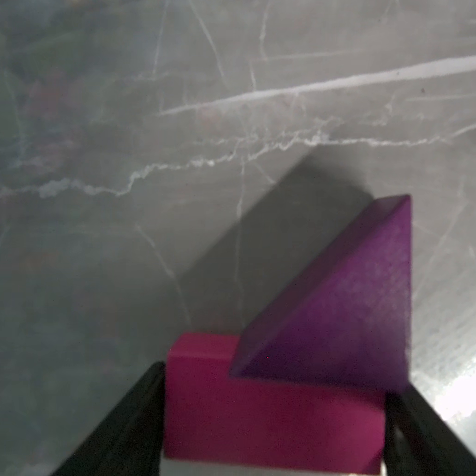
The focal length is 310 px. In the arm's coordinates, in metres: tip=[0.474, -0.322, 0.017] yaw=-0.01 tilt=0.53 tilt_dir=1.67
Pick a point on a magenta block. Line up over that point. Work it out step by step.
Magenta block: pixel (271, 416)
Spot straight below the gripper: (281, 377)
Error right in the image ~ -0.002 m
Error up in the image ~ -0.001 m
Image right, in the arm's axes = (cos(yaw), sin(yaw)) = (cos(-0.01), sin(-0.01)) = (1.000, -0.010)
Image up, in the arm's axes = (-sin(yaw), cos(yaw)) = (0.010, 1.000)
Move = error right * image right + error up * image up = -0.002 * (1.000, -0.010) + (-0.001) * (0.010, 1.000) = (-0.002, -0.001) m
New position = tip + move = (0.474, -0.322) + (-0.002, -0.001) = (0.472, -0.323) m
Length of the move = sqrt((-0.002)**2 + (-0.001)**2) = 0.002 m
Already lined up (within 0.02 m)? 0.002 < 0.02, so yes
